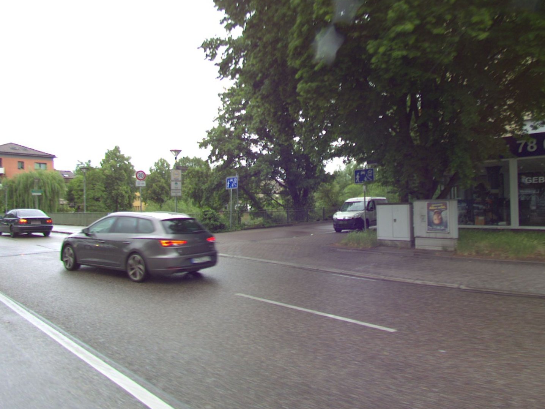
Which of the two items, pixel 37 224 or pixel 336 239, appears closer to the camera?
pixel 336 239

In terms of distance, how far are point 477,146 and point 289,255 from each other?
6279 mm

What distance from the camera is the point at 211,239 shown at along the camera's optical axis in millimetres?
7221

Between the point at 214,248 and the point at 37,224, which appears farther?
the point at 37,224

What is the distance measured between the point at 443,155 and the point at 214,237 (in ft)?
26.4

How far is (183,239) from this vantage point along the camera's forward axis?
7.16m

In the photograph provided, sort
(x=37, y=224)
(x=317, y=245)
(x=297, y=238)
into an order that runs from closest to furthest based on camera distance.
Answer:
1. (x=317, y=245)
2. (x=297, y=238)
3. (x=37, y=224)

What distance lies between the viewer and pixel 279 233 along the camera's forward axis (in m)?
20.0

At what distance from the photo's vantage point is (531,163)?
19.2 meters

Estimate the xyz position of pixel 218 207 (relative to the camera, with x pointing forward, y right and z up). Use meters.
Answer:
(31.71, -4.51, -0.20)

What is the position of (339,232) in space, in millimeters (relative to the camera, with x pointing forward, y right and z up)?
(20462, 3603, -1445)

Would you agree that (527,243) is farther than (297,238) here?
No

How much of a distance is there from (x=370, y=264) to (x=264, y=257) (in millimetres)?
3198

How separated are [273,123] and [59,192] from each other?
56789 millimetres

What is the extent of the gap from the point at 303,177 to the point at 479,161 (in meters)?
17.7

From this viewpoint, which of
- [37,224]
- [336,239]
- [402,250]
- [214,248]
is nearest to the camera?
[214,248]

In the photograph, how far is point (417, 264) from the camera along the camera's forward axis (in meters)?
9.92

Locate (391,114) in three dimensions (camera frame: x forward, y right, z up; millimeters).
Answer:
(12047, 3783, 2797)

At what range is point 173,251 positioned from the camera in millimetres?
7143

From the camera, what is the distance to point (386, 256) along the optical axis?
11.1 m

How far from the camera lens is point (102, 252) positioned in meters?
8.25

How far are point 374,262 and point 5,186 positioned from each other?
62839mm

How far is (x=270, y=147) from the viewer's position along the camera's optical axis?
29.8 m
